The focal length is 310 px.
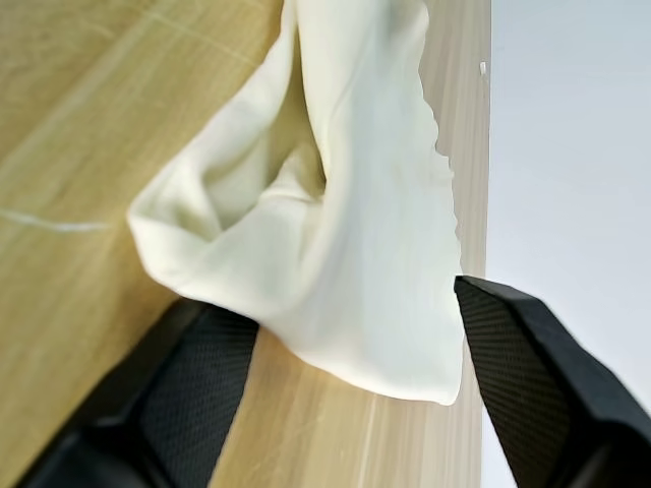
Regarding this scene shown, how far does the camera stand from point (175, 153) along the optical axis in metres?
0.082

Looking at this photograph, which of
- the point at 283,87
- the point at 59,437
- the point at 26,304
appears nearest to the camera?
the point at 59,437

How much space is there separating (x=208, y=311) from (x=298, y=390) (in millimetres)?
72

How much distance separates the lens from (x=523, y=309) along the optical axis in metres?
0.067

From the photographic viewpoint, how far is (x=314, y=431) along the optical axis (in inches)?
5.06

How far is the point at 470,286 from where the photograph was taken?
8.8cm

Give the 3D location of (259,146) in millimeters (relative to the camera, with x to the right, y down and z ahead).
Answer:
(-21, -35, 93)

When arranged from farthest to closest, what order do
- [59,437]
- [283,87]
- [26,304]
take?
1. [283,87]
2. [26,304]
3. [59,437]

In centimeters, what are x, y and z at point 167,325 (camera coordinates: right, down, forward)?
(-3.2, 1.3, 6.1)

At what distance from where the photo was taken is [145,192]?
0.074m

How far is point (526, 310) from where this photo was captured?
67mm

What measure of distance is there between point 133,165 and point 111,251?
22 millimetres

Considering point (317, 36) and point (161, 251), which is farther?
point (317, 36)

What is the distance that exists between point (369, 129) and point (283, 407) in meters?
0.116

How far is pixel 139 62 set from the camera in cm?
8.2

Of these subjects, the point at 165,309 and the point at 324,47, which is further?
the point at 324,47

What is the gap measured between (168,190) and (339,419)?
0.123 metres

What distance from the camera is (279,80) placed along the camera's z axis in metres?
0.106

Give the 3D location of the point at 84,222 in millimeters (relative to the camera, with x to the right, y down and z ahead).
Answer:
(-57, -9, 72)

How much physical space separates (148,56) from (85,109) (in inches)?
0.90

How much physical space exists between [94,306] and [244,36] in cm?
10.0

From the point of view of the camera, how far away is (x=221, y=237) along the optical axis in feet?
0.242

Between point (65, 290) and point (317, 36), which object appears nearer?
point (65, 290)
